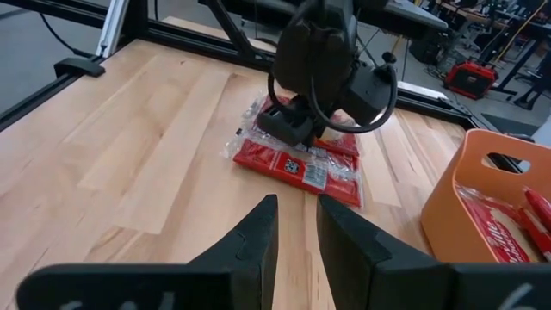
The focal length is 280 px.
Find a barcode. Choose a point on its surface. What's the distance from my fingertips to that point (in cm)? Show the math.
Where the fingertips would meet: pixel (302, 204), depth ≈ 10.9 cm
Barcode: pixel (314, 179), depth ≈ 34.0 cm
Forward = object depth - fingertip depth = 34.0 - 10.9 = 23.1 cm
Right of the fingertips ≈ 3.7 cm
Down from the fingertips ≈ 1.0 cm
Total distance = √(forward² + right² + down²) = √(23.1² + 3.7² + 1.0²) = 23.4 cm
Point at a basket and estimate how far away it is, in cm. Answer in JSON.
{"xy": [458, 242], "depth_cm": 26.6}
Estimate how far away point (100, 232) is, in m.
0.23
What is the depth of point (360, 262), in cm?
6.8
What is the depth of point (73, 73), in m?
0.39
